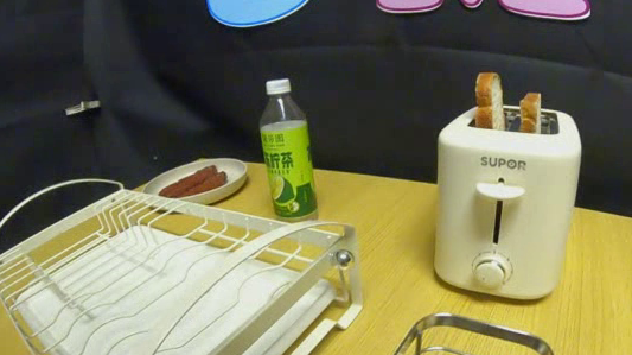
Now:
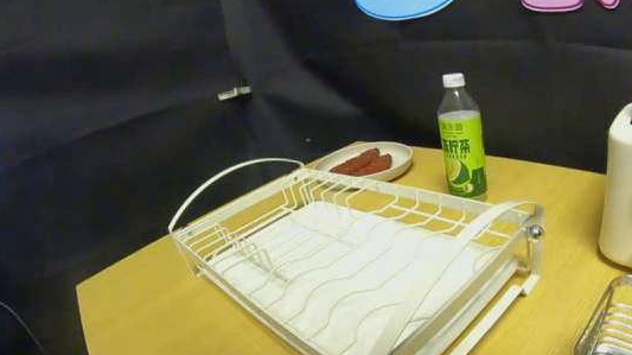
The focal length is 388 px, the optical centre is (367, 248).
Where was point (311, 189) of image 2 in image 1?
[131, 212]
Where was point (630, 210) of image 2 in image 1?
[465, 225]
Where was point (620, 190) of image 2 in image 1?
[453, 202]
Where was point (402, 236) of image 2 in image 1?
[202, 264]
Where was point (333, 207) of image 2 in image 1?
[149, 231]
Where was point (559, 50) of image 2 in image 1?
[412, 54]
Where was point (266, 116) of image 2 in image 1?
[113, 132]
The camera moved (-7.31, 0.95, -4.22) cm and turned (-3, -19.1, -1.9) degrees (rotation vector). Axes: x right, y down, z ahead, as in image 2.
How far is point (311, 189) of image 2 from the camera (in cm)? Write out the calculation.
Match in image 1: (131, 212)
Lens distortion: too large to triangulate
Depth ~ 63.1 cm
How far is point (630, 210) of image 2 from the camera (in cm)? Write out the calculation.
Match in image 1: (465, 225)
Lens distortion: too large to triangulate
Depth ~ 31.4 cm
